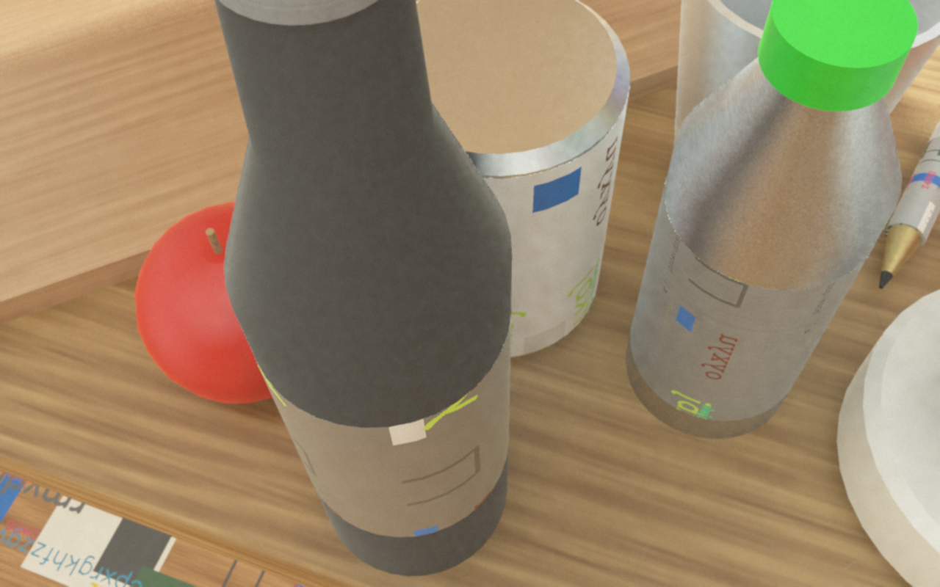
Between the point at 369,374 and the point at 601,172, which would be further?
the point at 601,172

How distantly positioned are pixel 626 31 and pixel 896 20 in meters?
0.21

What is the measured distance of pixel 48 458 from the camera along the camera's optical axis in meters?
0.33

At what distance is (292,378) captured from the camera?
19.6 cm

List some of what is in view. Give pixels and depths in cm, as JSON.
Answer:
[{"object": "bottle", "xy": [769, 215], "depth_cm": 22.8}]

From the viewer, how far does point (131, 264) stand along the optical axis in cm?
36.0

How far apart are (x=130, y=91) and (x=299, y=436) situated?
0.23 metres

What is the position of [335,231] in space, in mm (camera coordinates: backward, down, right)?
(-166, -11, -23)

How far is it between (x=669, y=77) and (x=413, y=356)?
0.26 metres

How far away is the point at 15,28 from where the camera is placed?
42.0 cm

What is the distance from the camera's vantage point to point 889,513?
0.943 ft

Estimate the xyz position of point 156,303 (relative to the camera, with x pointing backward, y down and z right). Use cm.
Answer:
(-29.7, 0.3, -9.6)

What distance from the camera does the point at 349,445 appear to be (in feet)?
0.71

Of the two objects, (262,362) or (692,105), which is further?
(692,105)

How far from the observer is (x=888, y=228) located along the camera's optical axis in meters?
0.36

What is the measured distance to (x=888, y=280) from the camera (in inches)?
13.69

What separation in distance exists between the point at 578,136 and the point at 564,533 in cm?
13.0

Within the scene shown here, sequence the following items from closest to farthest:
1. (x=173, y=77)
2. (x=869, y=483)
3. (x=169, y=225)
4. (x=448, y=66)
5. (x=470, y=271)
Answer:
(x=470, y=271) → (x=448, y=66) → (x=869, y=483) → (x=169, y=225) → (x=173, y=77)
